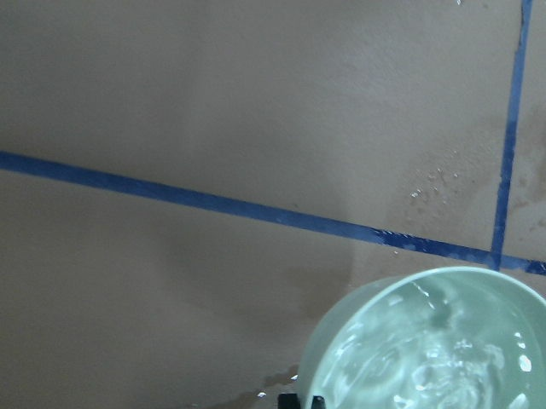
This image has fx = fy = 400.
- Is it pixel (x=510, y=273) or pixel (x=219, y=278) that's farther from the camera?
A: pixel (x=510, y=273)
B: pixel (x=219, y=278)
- A
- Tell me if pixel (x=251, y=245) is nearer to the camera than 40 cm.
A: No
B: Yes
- B
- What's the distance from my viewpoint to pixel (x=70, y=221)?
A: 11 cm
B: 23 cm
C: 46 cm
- B
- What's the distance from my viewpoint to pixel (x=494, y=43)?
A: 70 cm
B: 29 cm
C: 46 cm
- B
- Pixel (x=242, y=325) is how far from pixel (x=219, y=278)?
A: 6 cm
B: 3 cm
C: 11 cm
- B
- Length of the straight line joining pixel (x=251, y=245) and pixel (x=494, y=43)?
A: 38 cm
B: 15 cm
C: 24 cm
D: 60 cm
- C
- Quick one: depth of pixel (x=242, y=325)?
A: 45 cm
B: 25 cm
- B
